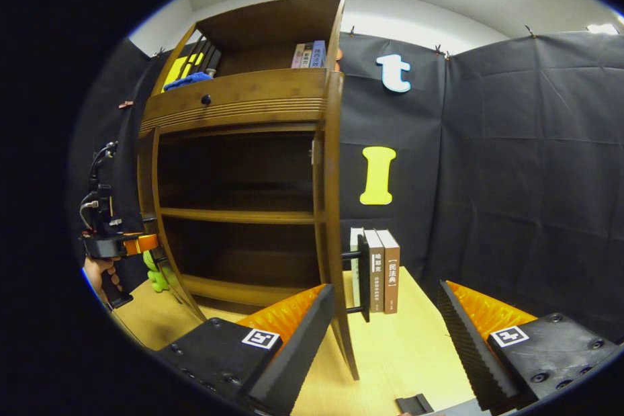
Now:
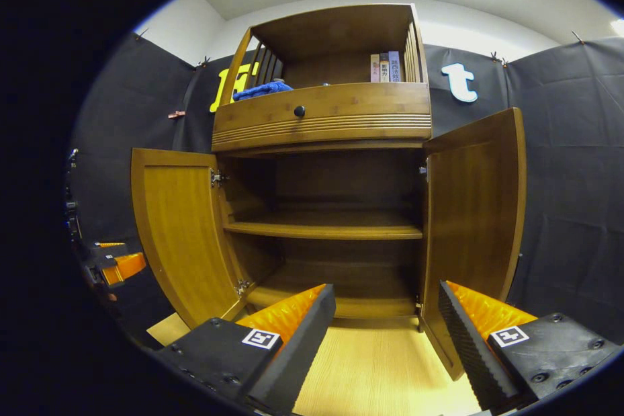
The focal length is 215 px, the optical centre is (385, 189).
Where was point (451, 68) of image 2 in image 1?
[387, 58]
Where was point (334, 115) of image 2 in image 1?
[235, 102]
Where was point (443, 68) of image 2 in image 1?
[378, 58]
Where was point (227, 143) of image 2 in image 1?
[150, 131]
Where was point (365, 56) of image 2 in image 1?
[293, 45]
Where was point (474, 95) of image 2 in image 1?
[407, 85]
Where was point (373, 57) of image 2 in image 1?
[299, 46]
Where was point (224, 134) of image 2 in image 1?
[149, 122]
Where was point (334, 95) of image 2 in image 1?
[238, 83]
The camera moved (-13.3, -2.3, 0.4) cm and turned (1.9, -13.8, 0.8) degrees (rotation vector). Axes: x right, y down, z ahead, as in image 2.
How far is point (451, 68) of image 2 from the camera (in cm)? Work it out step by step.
Match in image 1: (387, 58)
Lens distortion: too large to triangulate
Estimated depth ≈ 102.9 cm
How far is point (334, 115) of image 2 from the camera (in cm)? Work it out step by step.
Match in image 1: (235, 102)
Lens distortion: too large to triangulate
Estimated depth ≈ 43.0 cm
